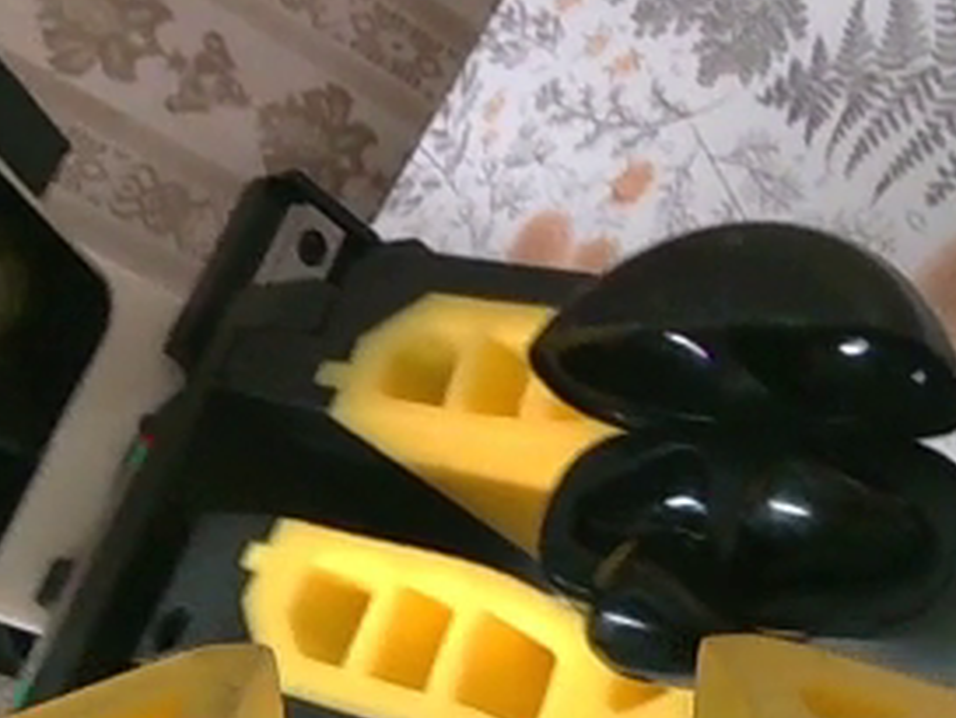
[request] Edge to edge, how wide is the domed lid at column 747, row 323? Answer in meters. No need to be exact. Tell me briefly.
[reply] The width of the domed lid at column 747, row 323 is 0.02 meters.
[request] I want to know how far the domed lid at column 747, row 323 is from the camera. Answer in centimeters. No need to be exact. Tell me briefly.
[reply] The distance from the camera to the domed lid at column 747, row 323 is 13 centimeters.
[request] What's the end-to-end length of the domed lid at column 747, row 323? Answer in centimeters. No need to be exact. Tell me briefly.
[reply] The real-world length of the domed lid at column 747, row 323 comes to approximately 4 centimeters.
